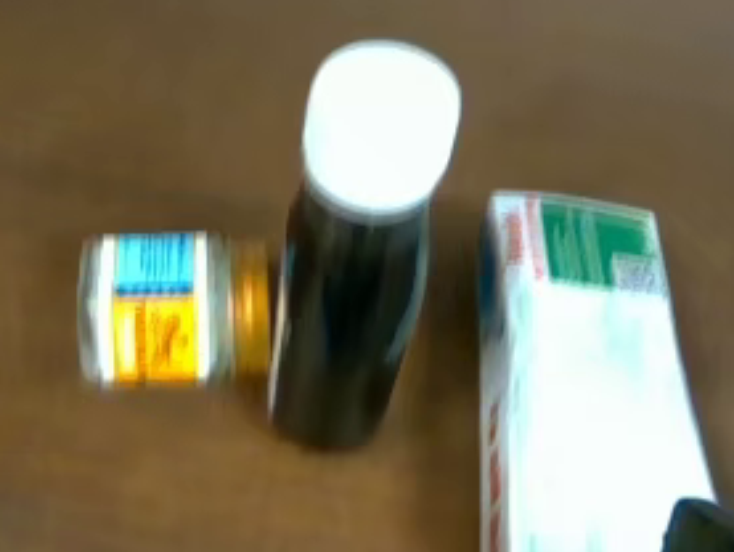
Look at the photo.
> Estimate, in the real 3D scene, the distance from the spot at (547, 540) to the spot at (560, 465).
about 20 millimetres
> Distance of the spot at (650, 333) from the lens?
about 249 millimetres
> What depth does the camera see the spot at (547, 540) at?
about 210 millimetres
> Camera-to-spot at (449, 423) range?
about 255 millimetres
> Estimate how far from the lens the spot at (560, 465) is.
about 221 millimetres
> Along the viewing direction, how far away is the spot at (525, 550)?
about 208 millimetres
